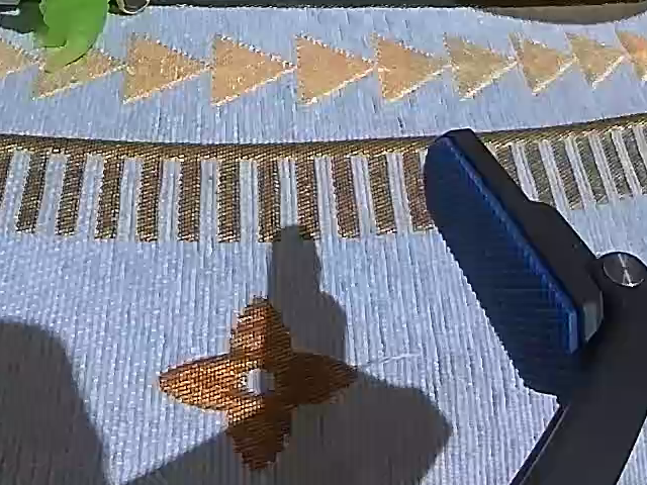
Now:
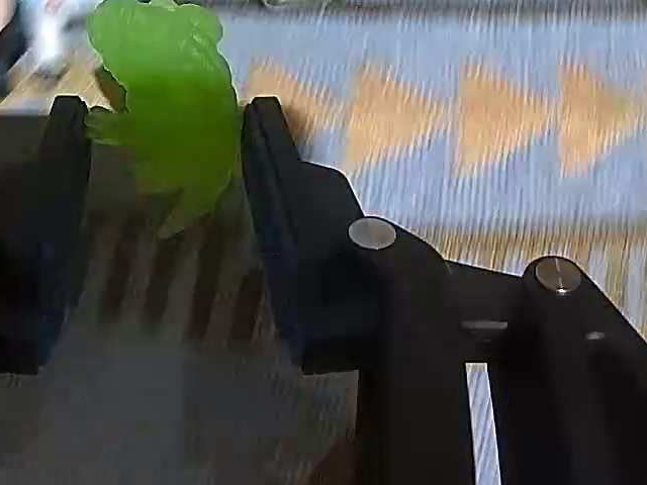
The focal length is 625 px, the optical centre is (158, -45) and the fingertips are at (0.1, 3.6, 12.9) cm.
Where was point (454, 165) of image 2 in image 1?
[298, 97]
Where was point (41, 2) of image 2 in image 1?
out of view
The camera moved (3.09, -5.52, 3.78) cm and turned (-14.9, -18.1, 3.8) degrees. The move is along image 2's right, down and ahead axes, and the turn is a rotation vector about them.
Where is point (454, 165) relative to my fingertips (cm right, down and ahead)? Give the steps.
In image 1: (298, 97)
Lens distortion: too large to triangulate
Depth by eye ≈ 12.6 cm
Right of the camera ≈ 6.8 cm
Down from the camera ≈ 4.8 cm
Offset = (right, down, depth) − fingertips = (6.8, 4.8, 12.6) − (0.1, 3.6, 12.9) = (6.7, 1.2, -0.3) cm
Is that point where the fingertips would close? no
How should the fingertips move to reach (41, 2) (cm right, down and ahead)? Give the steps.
In image 1: out of view, so can't triangulate
Depth by eye ≈ 16.3 cm
Right of the camera = (x − centre x) × depth / focal length = (41 − 158) × 16.3 / 625 = -3.1 cm
Down from the camera = (y − centre y) × depth / focal length = (2 − (-45)) × 16.3 / 625 = 1.2 cm
Offset = (right, down, depth) − fingertips = (-3.1, 1.2, 16.3) − (0.1, 3.6, 12.9) = (-3.2, -2.4, 3.4) cm
Is that point where the fingertips would close? no
